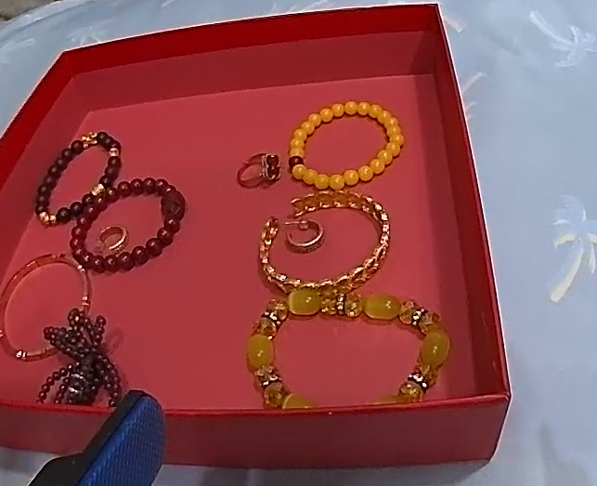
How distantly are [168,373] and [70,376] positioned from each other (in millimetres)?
42

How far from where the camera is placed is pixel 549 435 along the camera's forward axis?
17.8cm

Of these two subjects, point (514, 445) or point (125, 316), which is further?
point (125, 316)

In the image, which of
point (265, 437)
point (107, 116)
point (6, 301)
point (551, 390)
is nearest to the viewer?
point (265, 437)

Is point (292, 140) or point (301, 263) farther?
point (292, 140)

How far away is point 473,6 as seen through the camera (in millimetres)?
342

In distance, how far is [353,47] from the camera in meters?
0.32

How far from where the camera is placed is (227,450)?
0.577ft

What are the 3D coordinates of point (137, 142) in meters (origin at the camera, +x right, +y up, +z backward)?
(-0.098, 0.059, -0.334)

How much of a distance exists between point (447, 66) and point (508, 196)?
0.07 metres

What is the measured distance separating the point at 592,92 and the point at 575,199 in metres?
0.09

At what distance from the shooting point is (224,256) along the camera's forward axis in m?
0.26

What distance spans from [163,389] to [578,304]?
17.0 centimetres

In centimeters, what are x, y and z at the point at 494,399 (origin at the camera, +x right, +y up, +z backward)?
(5.0, -4.1, -14.0)

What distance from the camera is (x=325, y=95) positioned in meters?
0.33

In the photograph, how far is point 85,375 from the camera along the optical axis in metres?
0.22

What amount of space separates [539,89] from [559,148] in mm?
51

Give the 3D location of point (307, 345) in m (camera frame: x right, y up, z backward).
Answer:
(0.003, -0.039, -0.220)

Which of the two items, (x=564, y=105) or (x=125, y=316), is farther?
(x=564, y=105)

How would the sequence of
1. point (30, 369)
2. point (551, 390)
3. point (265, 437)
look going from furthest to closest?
point (30, 369) → point (551, 390) → point (265, 437)

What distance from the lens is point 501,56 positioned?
323 millimetres

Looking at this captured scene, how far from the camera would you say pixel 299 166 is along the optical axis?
0.932 feet

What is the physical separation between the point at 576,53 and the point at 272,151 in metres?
0.20
